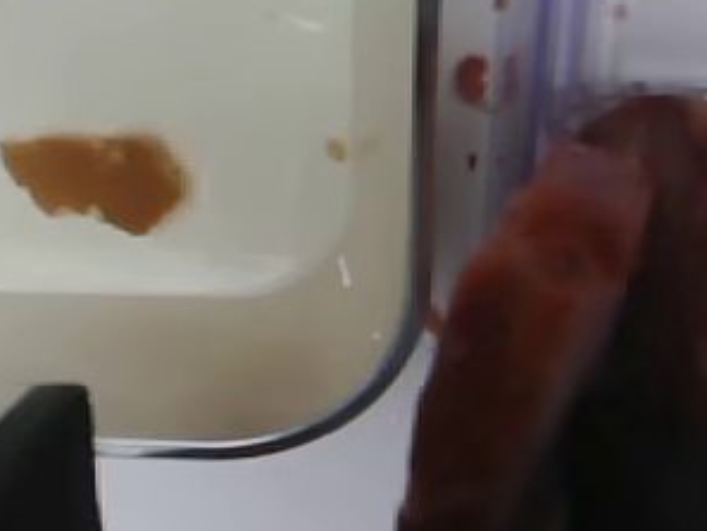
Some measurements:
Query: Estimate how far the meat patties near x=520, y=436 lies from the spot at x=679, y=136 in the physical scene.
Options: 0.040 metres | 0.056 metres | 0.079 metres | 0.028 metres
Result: 0.040 metres
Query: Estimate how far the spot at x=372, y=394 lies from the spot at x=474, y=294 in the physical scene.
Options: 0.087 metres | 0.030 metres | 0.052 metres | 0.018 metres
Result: 0.052 metres
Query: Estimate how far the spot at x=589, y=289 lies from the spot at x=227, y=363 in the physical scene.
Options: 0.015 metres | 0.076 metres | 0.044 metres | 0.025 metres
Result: 0.076 metres
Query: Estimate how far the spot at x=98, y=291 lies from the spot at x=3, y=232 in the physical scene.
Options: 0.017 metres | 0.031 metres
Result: 0.017 metres
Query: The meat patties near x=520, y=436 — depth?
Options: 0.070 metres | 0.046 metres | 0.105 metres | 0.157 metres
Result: 0.105 metres
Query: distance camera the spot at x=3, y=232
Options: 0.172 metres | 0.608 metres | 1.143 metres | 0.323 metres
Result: 0.172 metres
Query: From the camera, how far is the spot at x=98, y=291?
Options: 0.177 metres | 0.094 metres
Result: 0.177 metres
